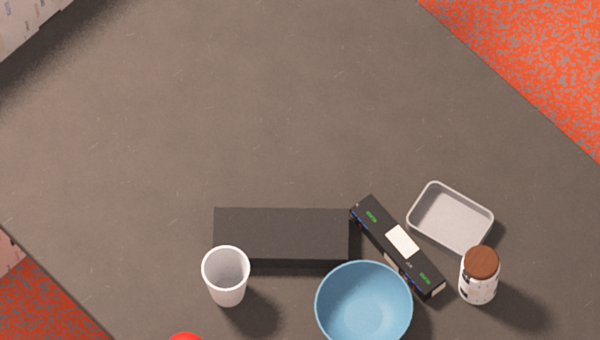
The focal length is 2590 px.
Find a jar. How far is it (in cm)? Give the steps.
Position in the image: (479, 275)
Endpoints: (460, 272), (497, 277)
Apparent span = sqrt((497 - 460)^2 + (277 - 272)^2) = 37 px
Real span ≈ 6.0 cm
Distance = focal length * real span / apparent span = 2590 * 6.0 / 37 = 420.0 cm
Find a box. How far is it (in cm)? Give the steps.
Position in the image: (284, 236)
Endpoints: (213, 237), (348, 238)
Apparent span = sqrt((348 - 213)^2 + (238 - 237)^2) = 135 px
Real span ≈ 22.3 cm
Distance = focal length * real span / apparent span = 2590 * 22.3 / 135 = 427.8 cm
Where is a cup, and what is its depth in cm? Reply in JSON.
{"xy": [226, 275], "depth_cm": 427.6}
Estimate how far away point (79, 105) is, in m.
4.41
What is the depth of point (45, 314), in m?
5.13
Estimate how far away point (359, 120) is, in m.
4.40
